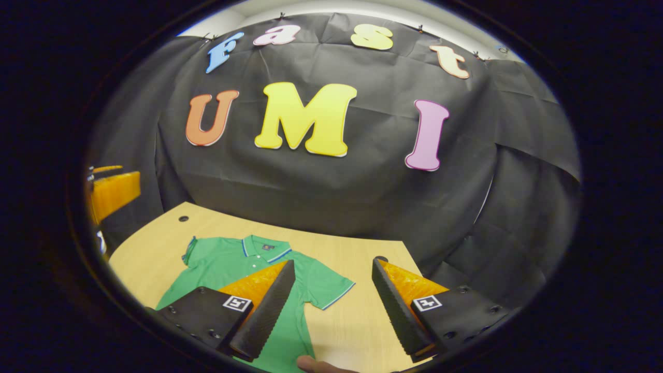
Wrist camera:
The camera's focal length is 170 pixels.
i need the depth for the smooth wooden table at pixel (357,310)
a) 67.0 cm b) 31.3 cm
b)
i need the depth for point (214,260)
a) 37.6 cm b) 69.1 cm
a)
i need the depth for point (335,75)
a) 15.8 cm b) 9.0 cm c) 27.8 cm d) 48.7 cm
d)
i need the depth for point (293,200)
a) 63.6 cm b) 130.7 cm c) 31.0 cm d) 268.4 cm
a)
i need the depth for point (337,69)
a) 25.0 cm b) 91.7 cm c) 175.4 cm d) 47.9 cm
d)
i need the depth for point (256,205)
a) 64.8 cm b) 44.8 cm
a)
